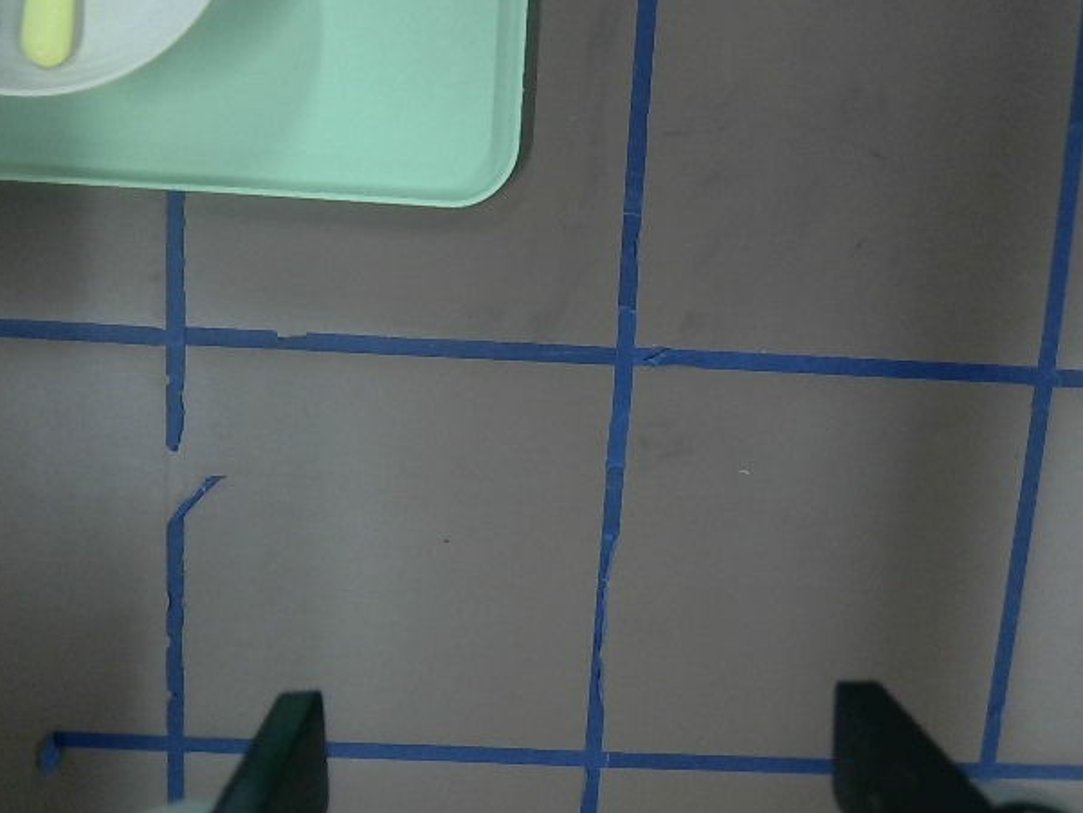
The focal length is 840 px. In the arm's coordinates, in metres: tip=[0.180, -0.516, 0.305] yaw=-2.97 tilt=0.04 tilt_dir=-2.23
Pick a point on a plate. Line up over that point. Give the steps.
Plate: pixel (137, 13)
Spot straight below the gripper: (522, 467)
Gap right in the picture: about -0.190 m
Gap up in the picture: about 0.241 m
Picture right, in the arm's axes = (cos(yaw), sin(yaw)) = (cos(-2.97), sin(-2.97)) = (-0.985, -0.171)
Picture up, in the arm's axes = (-sin(yaw), cos(yaw)) = (0.171, -0.985)
Move = gap right * picture right + gap up * picture up = -0.190 * (-0.985, -0.171) + 0.241 * (0.171, -0.985) = (0.228, -0.205) m
New position = tip + move = (0.180, -0.516) + (0.228, -0.205) = (0.408, -0.721) m
Length of the move = sqrt(0.228^2 + (-0.205)^2) = 0.307 m
Lined up already (within 0.02 m)? 0.307 >= 0.02, so no
